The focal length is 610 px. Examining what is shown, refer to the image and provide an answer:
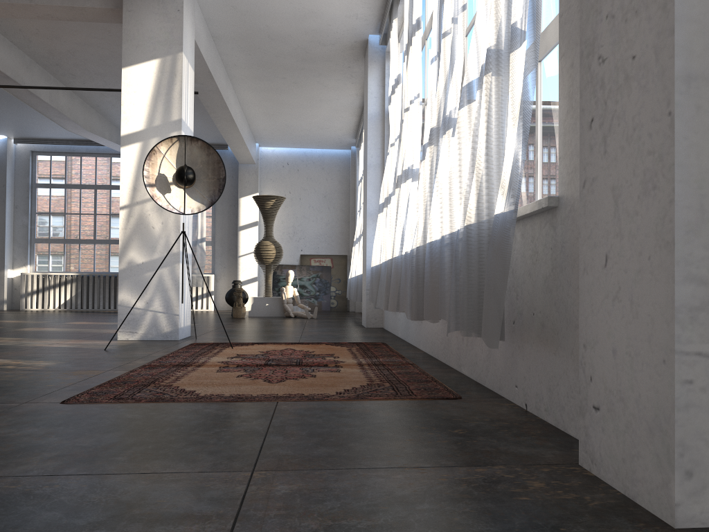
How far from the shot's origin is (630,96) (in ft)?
4.99

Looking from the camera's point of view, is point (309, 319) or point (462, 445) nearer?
point (462, 445)

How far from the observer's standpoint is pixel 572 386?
7.06 ft

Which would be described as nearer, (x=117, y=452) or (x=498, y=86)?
(x=117, y=452)

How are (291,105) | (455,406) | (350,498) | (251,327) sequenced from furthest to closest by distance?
1. (291,105)
2. (251,327)
3. (455,406)
4. (350,498)

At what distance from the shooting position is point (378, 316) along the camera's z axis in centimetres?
838

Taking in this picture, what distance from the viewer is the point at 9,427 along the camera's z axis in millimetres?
2214

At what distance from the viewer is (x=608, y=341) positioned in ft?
5.31

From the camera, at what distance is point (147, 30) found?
611cm

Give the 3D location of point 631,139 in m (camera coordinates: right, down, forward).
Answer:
(0.62, -0.35, 1.51)

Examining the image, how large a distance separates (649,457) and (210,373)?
2753 millimetres

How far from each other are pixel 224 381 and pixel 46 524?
79.6 inches

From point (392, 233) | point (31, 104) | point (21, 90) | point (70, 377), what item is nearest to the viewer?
point (70, 377)

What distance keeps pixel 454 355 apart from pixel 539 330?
61.1 inches

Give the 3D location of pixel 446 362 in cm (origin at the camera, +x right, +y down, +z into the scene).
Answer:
(46, 58, 425)

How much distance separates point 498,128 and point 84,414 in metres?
2.10

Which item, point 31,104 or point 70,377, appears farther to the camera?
point 31,104

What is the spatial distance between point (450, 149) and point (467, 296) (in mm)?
1641

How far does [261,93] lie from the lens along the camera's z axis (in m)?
10.8

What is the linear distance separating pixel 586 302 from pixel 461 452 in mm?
605

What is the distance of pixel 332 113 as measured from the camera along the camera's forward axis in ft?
39.3

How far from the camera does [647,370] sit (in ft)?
4.69

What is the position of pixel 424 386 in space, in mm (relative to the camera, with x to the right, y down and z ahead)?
(232, 559, 3211)
